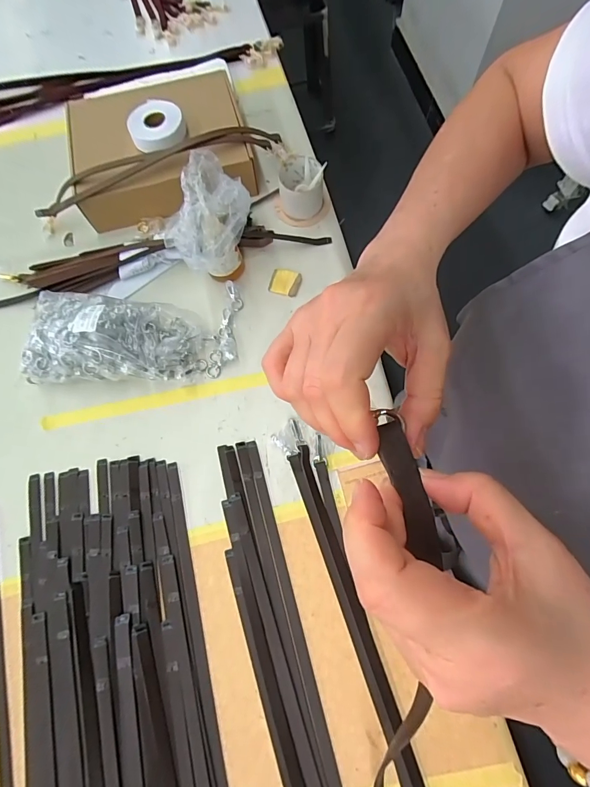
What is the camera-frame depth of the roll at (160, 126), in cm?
69.7
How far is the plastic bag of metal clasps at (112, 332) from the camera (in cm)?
62.0
